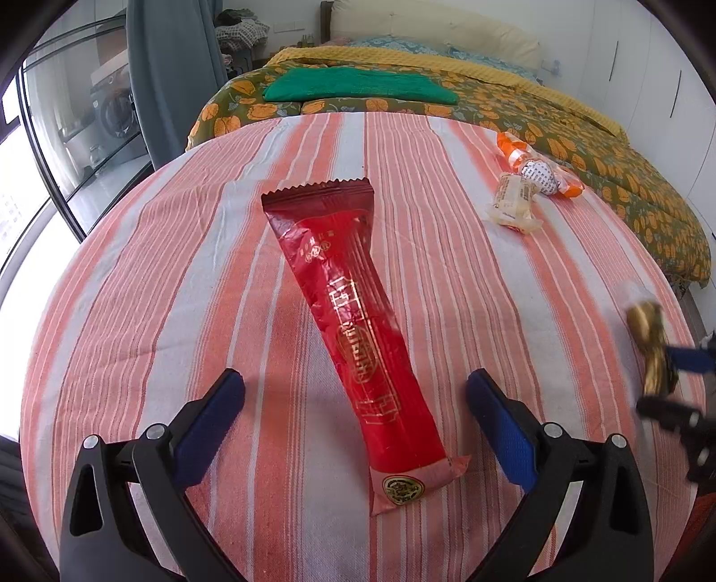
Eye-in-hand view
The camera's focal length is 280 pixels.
How much extra distance from the camera does the spot at <162, 161> have compared with the spot at <429, 435>?
A. 1.55 m
B. 2.24 m
C. 1.06 m
C
Compared to the spot at <522, 497>, how much farther from the lens is the spot at <479, 276>?
A. 0.07 m
B. 0.04 m
A
Which is the more distant of the spot at <335, 159> and the spot at <332, 118>?
A. the spot at <335, 159>
B. the spot at <332, 118>
B
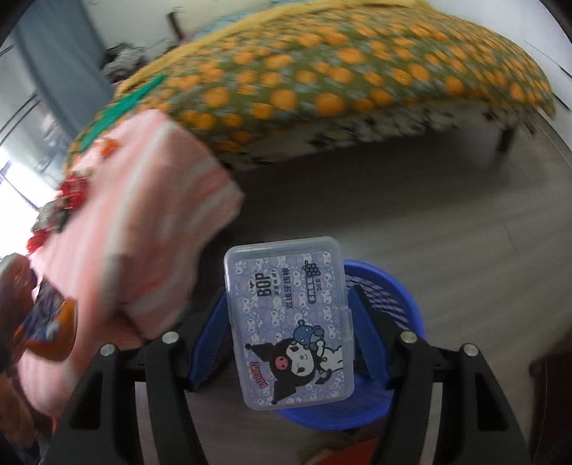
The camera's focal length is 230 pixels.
How much extra distance from the camera does the spot at <144, 88> have compared with the spot at <301, 346>?
A. 0.48 m
B. 0.75 m
A
Compared to the spot at <124, 360>, how much farther from the lens is the spot at <171, 319>?
A. 0.25 m
B. 0.17 m
A
Which is the more distant of the spot at <233, 254> and the spot at <175, 107>?
A. the spot at <233, 254>
B. the spot at <175, 107>
B
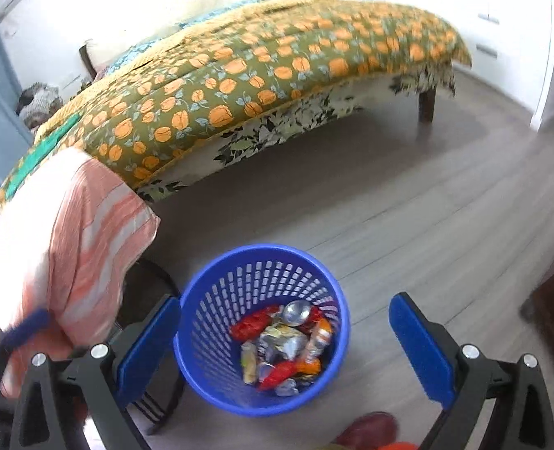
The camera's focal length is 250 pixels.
How much extra distance from the camera does the spot at <400, 95> have compared with the spot at <331, 409>?
A. 0.51 m
B. 0.93 m
C. 1.68 m
D. 0.28 m
D
Compared to the spot at <187, 166>, how much farther from the lens is the spot at <178, 213>?
A. 0.07 m
B. 0.41 m
C. 0.23 m
D. 0.13 m
C
Which is the more distant of the spot at <432, 146> and the spot at <261, 80>?
A. the spot at <432, 146>
B. the spot at <261, 80>
A
